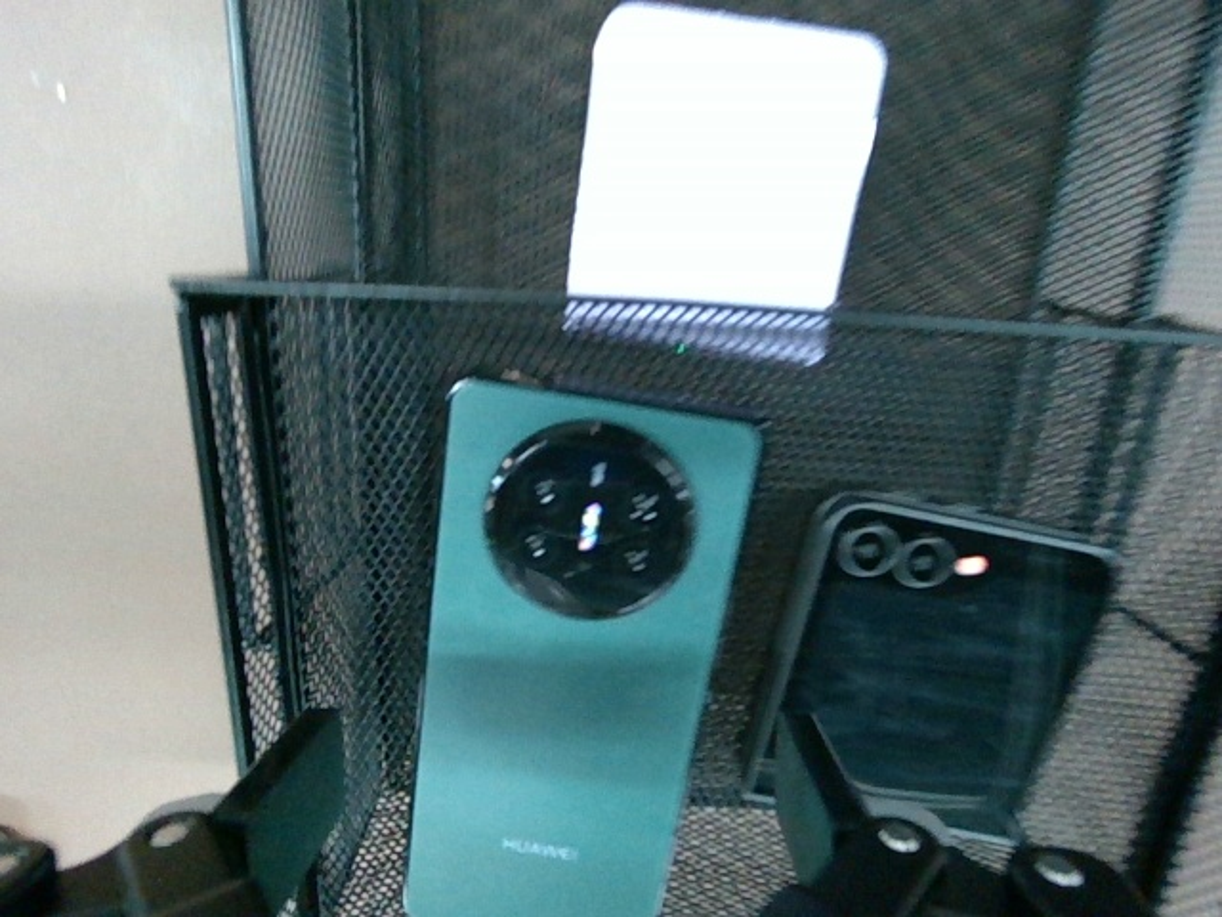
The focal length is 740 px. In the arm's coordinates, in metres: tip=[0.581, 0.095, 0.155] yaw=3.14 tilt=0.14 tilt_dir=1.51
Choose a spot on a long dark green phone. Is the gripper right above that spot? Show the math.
Long dark green phone: pixel (583, 652)
Going straight down, the gripper lands at: (570, 692)
Gap right in the image ≈ 0.003 m
Gap up in the image ≈ 0.011 m
Image right, in the arm's axes = (cos(yaw), sin(yaw)) = (cos(3.14), sin(3.14)) = (-1.000, 0.002)
Image up, in the arm's axes = (-sin(yaw), cos(yaw)) = (-0.002, -1.000)
Move = gap right · image right + gap up · image up = 0.003 · (-1.000, 0.002) + 0.011 · (-0.002, -1.000) = (-0.003, -0.011) m
Goal = tip + move = (0.581, 0.095) + (-0.003, -0.011) = (0.578, 0.084) m
Distance to move = √((-0.003)² + (-0.011)²) = 0.011 m
Lined up (within 0.02 m)? 0.011 < 0.02, so yes
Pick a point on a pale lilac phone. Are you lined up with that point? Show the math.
Pale lilac phone: pixel (726, 161)
Going straight down, the gripper lands at: (570, 692)
Gap right in the image ≈ 0.042 m
Gap up in the image ≈ 0.126 m
Image right, in the arm's axes = (cos(yaw), sin(yaw)) = (cos(3.14), sin(3.14)) = (-1.000, 0.002)
Image up, in the arm's axes = (-sin(yaw), cos(yaw)) = (-0.002, -1.000)
Move = gap right · image right + gap up · image up = 0.042 · (-1.000, 0.002) + 0.126 · (-0.002, -1.000) = (-0.042, -0.126) m
Goal = tip + move = (0.581, 0.095) + (-0.042, -0.126) = (0.539, -0.031) m
Distance to move = √((-0.042)² + (-0.126)²) = 0.133 m
Lined up (within 0.02 m)? 0.133 ≥ 0.02, so no
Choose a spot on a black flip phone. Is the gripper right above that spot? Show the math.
Black flip phone: pixel (946, 660)
Going straight down, the gripper lands at: (570, 692)
Gap right in the image ≈ 0.089 m
Gap up in the image ≈ 0.008 m
Image right, in the arm's axes = (cos(yaw), sin(yaw)) = (cos(3.14), sin(3.14)) = (-1.000, 0.002)
Image up, in the arm's axes = (-sin(yaw), cos(yaw)) = (-0.002, -1.000)
Move = gap right · image right + gap up · image up = 0.089 · (-1.000, 0.002) + 0.008 · (-0.002, -1.000) = (-0.089, -0.008) m
Goal = tip + move = (0.581, 0.095) + (-0.089, -0.008) = (0.492, 0.087) m
Distance to move = √((-0.089)² + (-0.008)²) = 0.089 m
Lined up (within 0.02 m)? 0.089 ≥ 0.02, so no
